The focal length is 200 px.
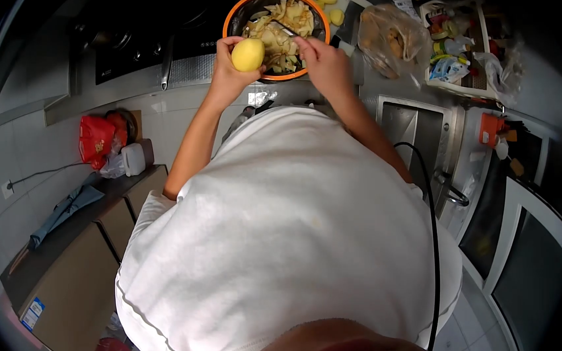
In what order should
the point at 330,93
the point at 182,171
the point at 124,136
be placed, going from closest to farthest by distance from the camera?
the point at 330,93 → the point at 182,171 → the point at 124,136

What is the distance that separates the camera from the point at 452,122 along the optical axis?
69.1 cm

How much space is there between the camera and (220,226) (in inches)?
8.63

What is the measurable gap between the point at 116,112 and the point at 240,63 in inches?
58.44

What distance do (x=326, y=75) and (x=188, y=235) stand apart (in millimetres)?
321

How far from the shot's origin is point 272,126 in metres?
0.38

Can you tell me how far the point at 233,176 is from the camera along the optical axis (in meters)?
0.26

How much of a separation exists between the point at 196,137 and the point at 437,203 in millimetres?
1116

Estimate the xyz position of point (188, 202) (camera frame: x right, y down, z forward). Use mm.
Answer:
(-114, 34, 232)

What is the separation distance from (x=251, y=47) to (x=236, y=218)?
0.27 meters

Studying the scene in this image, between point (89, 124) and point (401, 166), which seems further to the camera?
point (89, 124)

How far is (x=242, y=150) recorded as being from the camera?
0.33 metres

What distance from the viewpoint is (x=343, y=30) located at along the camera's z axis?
1.874 feet

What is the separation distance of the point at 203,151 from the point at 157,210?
5.78 inches

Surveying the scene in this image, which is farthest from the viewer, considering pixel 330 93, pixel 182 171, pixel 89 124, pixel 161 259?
pixel 89 124

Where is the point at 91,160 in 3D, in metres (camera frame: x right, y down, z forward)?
(-1.388, -0.117, 1.012)

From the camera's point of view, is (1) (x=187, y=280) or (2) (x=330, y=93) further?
(2) (x=330, y=93)

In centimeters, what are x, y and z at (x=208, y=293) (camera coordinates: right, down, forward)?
(-6.8, 11.2, 16.2)

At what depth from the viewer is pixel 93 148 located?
0.98m

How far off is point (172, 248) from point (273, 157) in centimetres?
18.6

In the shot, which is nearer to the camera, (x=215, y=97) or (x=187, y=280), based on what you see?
(x=187, y=280)

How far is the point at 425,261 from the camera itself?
6.91 inches

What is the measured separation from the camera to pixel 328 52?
29.8cm
